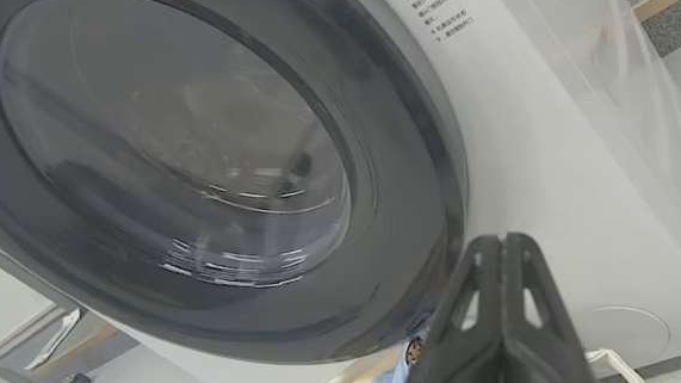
Q: depth of the surface at (33, 187)
(Unit: inches)
A: 25in.
Q: I need the actual distance from the surface at (33, 187) to the surface at (96, 191), not the on-screen one. (Unit: inches)
A: 2in.
Q: How much distance separates the camera from the surface at (625, 350)? (Unit: inches)
A: 21in.
Q: how far past the surface at (528, 10) is the surface at (394, 344), depth-wise
(Unit: inches)
A: 8in.
Q: How far away from the viewer does the surface at (249, 112) sit? (Unit: inches)
A: 20in.
Q: the depth at the surface at (310, 92)? (Unit: inches)
A: 16in.
Q: What's the range from the camera to the surface at (96, 191)? (Unit: inches)
A: 25in.
